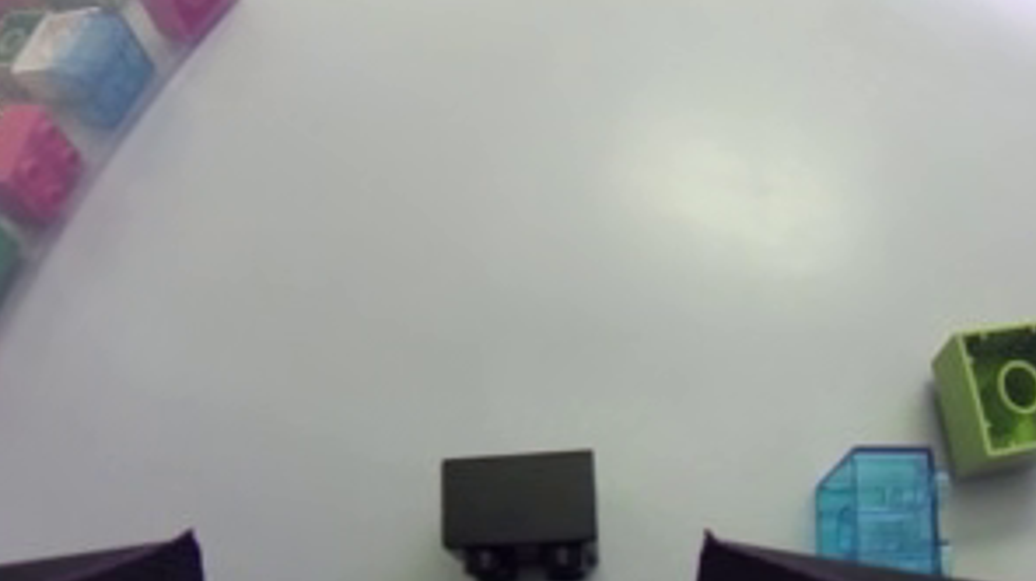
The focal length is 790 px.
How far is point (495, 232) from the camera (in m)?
0.221
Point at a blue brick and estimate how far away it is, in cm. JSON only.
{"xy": [880, 512], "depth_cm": 14.2}
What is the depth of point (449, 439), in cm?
19.9
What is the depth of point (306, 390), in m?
0.213
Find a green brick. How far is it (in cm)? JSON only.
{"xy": [1006, 393], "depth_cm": 16.0}
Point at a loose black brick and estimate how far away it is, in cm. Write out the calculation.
Location: (523, 512)
Opposite edges: (441, 522), (595, 515)
Size in the image = √((595 − 441)² + (522 − 515)²) = 154 px
Physical size ≈ 3.1 cm
Depth = focal length × physical size / size in the image = 790 × 3.1 / 154 = 15.9 cm
